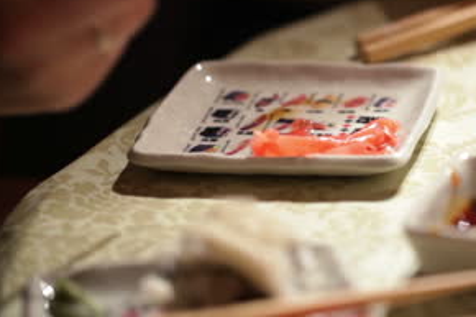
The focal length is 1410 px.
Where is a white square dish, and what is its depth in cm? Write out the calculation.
Position in the image: (281, 101)
Edge pixels: (143, 130), (435, 101)
Apparent size = √((435 − 143)² + (130 − 101)²) = 293 px
Real size ≈ 12.0 cm
Depth = focal length × real size / apparent size = 1410 × 12.0 / 293 = 57.7 cm
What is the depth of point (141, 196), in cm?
51.7
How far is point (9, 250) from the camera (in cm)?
48.7
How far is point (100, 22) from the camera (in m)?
0.460
